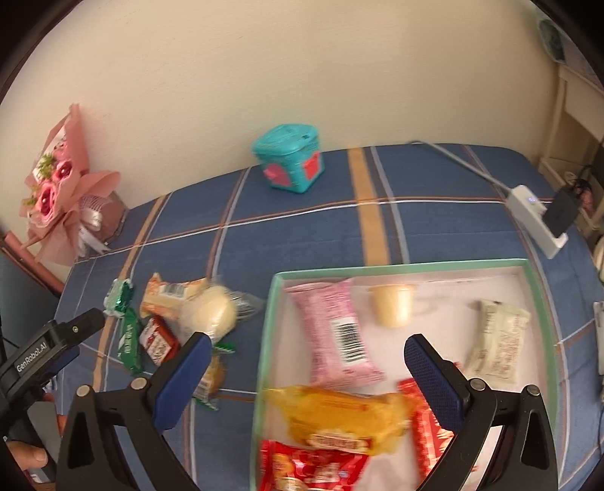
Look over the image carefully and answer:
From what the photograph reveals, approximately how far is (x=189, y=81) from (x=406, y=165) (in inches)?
15.33

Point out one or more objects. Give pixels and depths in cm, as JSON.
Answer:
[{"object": "green-rimmed tray", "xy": [272, 302], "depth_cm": 21.7}]

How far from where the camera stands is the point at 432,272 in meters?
0.208

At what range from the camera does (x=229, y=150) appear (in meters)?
0.384

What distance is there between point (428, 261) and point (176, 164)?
0.481 meters

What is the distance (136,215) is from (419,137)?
2.105 feet

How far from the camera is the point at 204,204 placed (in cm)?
37.8

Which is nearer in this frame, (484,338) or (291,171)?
(484,338)

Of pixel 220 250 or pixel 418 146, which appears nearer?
pixel 220 250

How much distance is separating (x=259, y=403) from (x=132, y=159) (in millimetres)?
528

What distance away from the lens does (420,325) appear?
0.649 feet

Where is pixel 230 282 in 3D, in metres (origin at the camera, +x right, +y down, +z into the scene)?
(-0.092, 0.020, 0.272)

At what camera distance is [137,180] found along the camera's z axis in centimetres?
41.2

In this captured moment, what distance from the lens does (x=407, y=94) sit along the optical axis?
28.2cm

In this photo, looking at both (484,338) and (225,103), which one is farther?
(225,103)

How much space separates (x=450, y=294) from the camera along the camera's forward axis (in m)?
0.205

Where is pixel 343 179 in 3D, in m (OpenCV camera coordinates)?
(0.056, -0.128, 0.327)

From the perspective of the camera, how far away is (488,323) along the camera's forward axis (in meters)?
0.163
